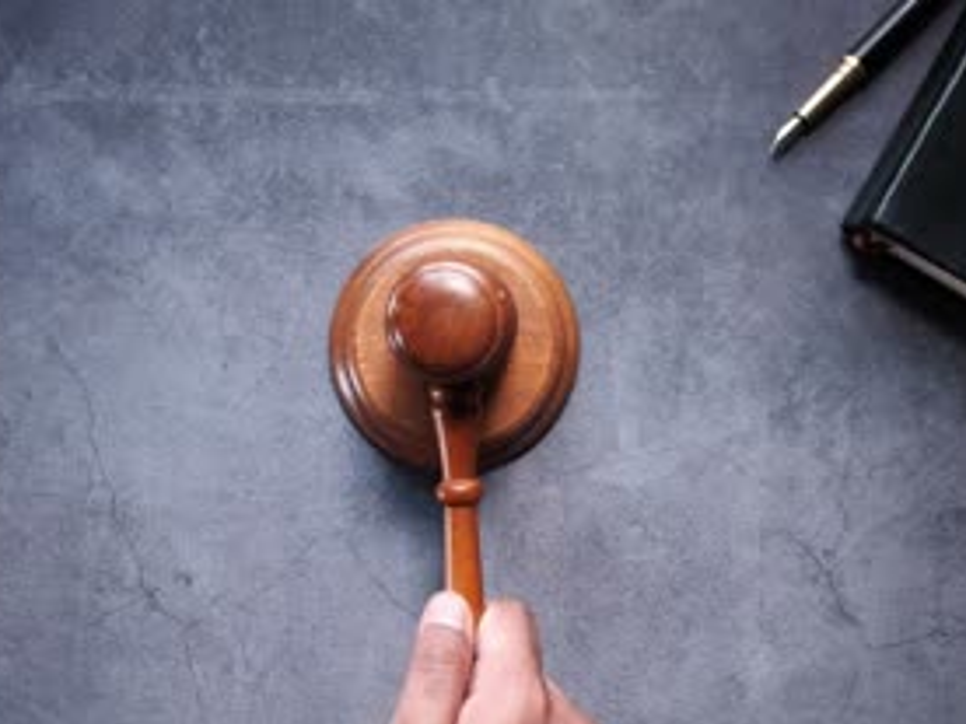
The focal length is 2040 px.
To fit around the wooden sound block, the fingers should spread 3.6 inches.
To fit around the gavel handle, the fingers should spread 0.6 inches.
